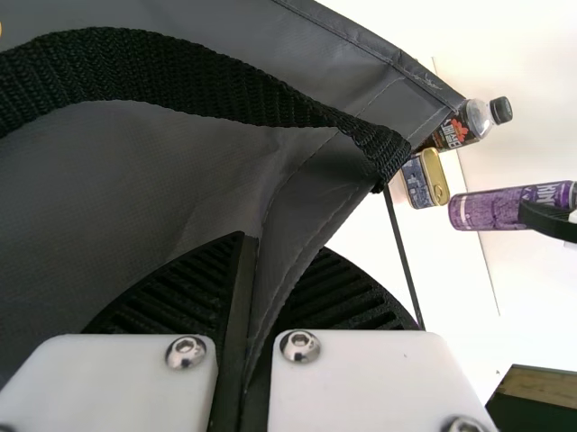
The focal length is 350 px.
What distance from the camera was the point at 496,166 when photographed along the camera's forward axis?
27.14 inches

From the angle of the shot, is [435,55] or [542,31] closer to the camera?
[542,31]

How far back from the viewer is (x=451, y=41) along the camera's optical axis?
697mm

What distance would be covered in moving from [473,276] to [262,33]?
2.064 feet

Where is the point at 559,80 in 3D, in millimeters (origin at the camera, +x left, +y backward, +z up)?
(-466, -599, 224)

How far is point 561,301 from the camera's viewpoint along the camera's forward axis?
64.8 cm

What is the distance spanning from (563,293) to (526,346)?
0.139m

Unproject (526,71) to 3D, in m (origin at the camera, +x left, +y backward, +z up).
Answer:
(-0.432, -0.633, 0.253)

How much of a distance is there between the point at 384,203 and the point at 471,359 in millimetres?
357

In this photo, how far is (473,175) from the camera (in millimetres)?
723

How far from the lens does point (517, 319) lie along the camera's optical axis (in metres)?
0.708

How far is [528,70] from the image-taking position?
629mm

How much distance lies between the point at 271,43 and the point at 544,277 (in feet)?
2.253

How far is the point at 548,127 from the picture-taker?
2.028 ft

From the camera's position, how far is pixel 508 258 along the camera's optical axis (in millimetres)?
701

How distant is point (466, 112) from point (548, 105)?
0.204 m

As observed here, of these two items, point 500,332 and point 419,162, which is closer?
point 419,162

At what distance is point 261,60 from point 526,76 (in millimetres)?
604

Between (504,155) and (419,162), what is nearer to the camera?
(419,162)

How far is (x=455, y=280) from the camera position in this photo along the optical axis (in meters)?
0.636

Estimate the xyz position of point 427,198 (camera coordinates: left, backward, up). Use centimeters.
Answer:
(-21.9, -55.2, 1.9)
